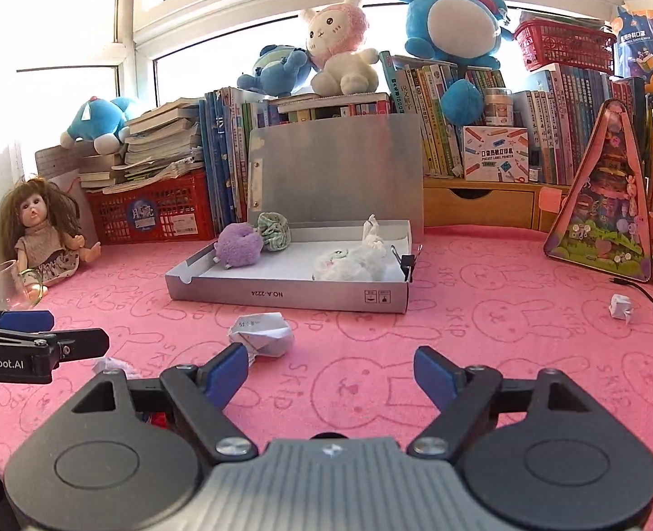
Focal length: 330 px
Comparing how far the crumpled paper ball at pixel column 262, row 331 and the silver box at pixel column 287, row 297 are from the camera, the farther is the silver box.
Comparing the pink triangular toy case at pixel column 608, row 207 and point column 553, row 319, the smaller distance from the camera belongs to point column 553, row 319.
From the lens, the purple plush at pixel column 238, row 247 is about 48.4 centimeters away.
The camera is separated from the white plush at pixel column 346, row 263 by 37.8 centimeters.
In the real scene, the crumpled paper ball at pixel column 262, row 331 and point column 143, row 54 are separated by 100.1 centimeters, point to point.
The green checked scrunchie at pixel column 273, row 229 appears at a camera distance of 53.7 centimeters.
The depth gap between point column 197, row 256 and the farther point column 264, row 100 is 11.4 centimeters.
